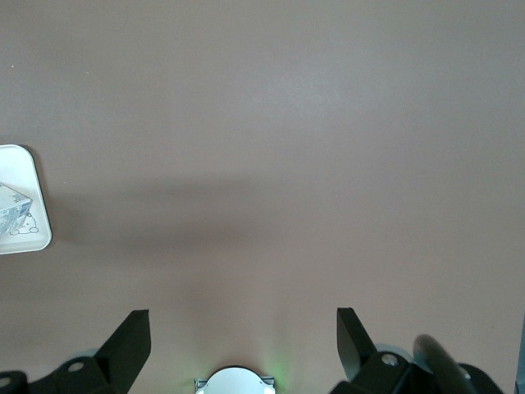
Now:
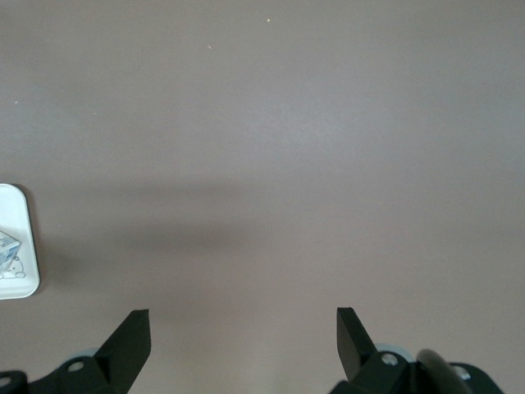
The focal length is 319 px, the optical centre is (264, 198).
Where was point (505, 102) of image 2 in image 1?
[487, 34]
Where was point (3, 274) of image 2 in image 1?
[18, 230]
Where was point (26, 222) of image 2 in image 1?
[35, 181]
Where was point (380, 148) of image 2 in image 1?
[362, 90]
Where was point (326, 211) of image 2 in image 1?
[314, 154]
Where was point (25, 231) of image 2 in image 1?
[35, 189]
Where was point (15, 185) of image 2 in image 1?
[22, 146]
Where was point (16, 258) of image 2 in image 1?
[29, 214]
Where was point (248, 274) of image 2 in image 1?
[243, 219]
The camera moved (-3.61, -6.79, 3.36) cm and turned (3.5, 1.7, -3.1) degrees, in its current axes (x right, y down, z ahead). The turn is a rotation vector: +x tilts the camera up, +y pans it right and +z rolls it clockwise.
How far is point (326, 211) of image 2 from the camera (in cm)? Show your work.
In image 1: (314, 154)
Lens distortion: small
Corrected for the turn = (314, 154) rotated by (-3.5, -1.7, 3.1) degrees = (306, 176)
Disparity in y = 176 - 211 = -35 px
Pixels from centre = 176 - 198 = -22 px
Depth = (focal length * move down - pixels from centre * move ahead) / disparity = (319 * (-6.79) - (-22) * 3.36) / (-35) = (-2166.01 - (-73.92)) / (-35) = -2092.09 / (-35) = 59.8 cm
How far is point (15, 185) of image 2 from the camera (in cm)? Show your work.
In image 1: (22, 146)
Lens distortion: small
Corrected for the turn = (22, 146) rotated by (-3.5, -1.7, 3.1) degrees = (12, 151)
Disparity in y = 151 - 185 = -34 px
Pixels from centre = 151 - 198 = -47 px
Depth = (focal length * move down - pixels from centre * move ahead) / disparity = (319 * (-6.79) - (-47) * 3.36) / (-34) = (-2166.01 - (-157.92)) / (-34) = -2008.09 / (-34) = 59.1 cm
